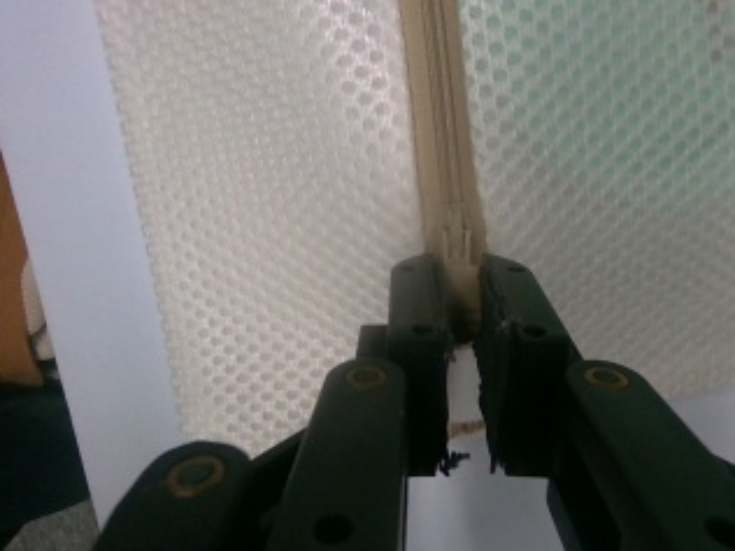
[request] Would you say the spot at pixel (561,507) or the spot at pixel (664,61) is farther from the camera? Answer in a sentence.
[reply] The spot at pixel (664,61) is further.
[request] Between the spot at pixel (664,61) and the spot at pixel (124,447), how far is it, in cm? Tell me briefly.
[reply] Looks like 19.1 centimetres.
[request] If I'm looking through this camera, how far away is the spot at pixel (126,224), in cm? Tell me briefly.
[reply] Depth: 15.1 centimetres.
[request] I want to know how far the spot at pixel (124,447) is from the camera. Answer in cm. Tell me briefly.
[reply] 16.5 centimetres from the camera.
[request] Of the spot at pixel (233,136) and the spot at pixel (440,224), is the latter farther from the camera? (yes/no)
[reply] No
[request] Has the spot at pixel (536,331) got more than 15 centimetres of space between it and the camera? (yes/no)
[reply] No
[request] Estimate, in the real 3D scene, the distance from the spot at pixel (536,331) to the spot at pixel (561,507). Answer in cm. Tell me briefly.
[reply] Approximately 2.6 centimetres.
